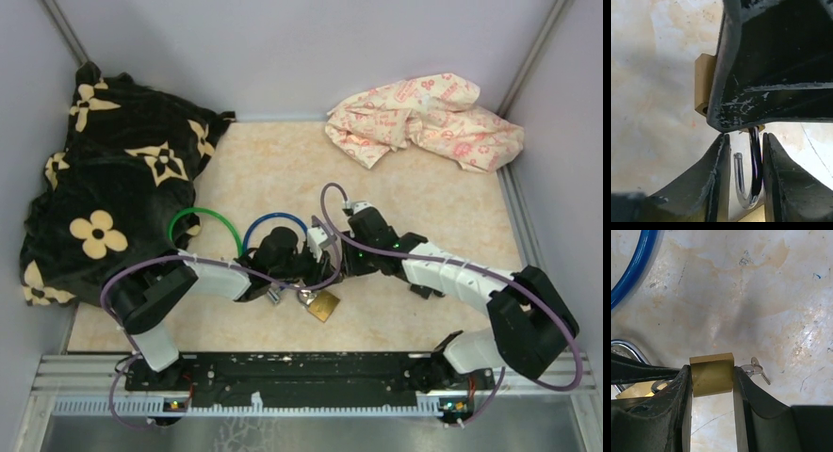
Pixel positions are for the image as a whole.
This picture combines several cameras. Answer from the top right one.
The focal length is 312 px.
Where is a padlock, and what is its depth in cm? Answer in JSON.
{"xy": [703, 83], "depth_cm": 14.4}
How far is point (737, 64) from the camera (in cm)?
9.2
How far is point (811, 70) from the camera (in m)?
0.094
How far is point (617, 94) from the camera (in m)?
0.175
